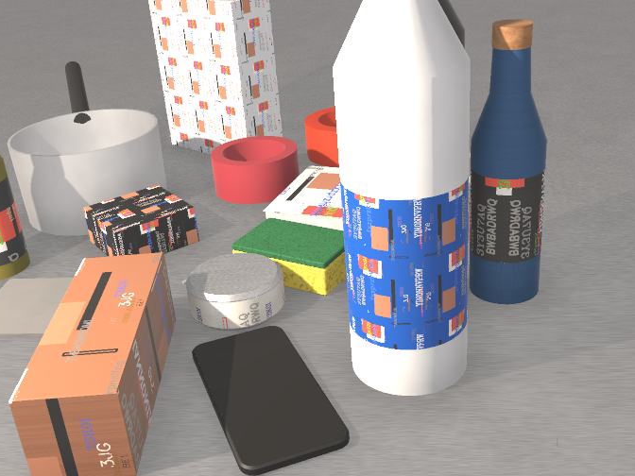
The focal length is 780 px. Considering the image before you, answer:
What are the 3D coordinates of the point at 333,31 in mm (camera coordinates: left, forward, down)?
(-35, 1770, -468)

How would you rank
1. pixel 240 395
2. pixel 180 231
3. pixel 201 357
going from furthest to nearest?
pixel 180 231 > pixel 201 357 > pixel 240 395

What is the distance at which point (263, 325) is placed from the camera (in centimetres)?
66.8

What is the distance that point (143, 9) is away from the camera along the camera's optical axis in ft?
7.435

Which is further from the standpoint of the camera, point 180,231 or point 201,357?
point 180,231

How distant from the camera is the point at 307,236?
29.14 inches

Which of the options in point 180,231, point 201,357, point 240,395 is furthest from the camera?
point 180,231

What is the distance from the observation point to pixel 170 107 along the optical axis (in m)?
1.096

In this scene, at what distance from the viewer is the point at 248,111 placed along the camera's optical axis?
0.999 meters

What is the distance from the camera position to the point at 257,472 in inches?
19.77

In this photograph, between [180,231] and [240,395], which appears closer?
[240,395]

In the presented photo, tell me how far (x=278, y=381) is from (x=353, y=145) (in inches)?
7.55

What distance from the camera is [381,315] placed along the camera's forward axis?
1.785ft

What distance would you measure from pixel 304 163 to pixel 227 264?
345 mm

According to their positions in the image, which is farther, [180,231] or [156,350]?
[180,231]

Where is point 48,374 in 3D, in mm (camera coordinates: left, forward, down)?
(175, 505, 89)

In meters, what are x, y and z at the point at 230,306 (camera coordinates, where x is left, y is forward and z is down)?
(0.073, 0.649, 0.057)

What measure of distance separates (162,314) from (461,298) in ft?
0.790

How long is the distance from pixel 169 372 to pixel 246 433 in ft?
0.370

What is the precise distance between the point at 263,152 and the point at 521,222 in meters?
0.422

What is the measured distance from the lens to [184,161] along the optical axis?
1.057m

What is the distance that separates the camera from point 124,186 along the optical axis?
85.9 centimetres

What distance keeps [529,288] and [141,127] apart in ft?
1.729
